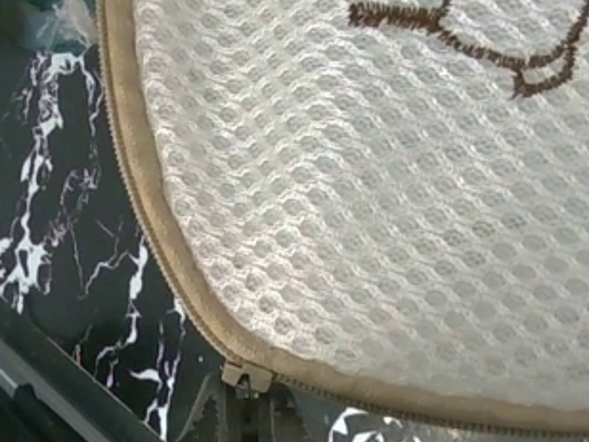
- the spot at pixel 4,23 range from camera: 15.9cm
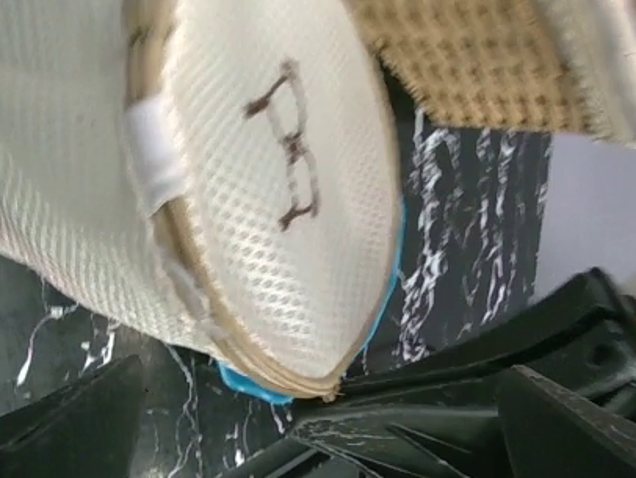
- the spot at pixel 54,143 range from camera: 18.2cm
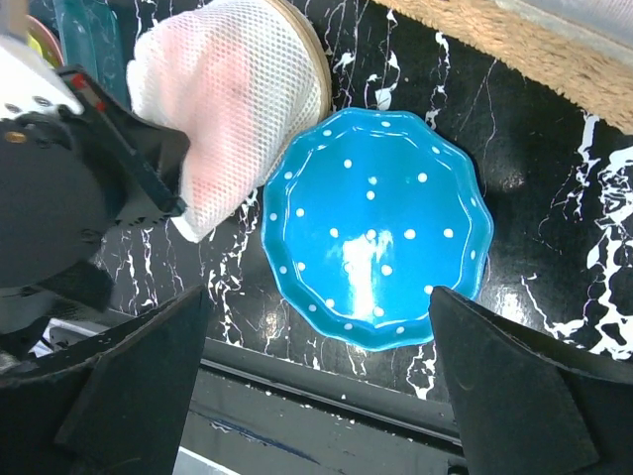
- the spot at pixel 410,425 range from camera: 35.3cm
